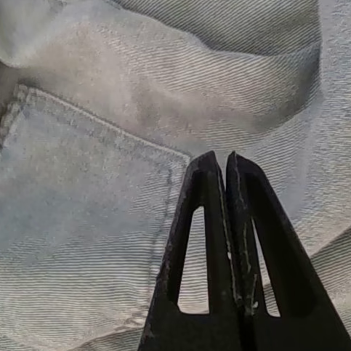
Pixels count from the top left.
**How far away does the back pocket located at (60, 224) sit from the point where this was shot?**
24.0cm

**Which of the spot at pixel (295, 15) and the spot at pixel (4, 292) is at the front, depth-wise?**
The spot at pixel (295, 15)

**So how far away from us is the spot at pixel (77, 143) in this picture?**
25.2cm

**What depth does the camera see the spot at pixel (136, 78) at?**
21.7cm

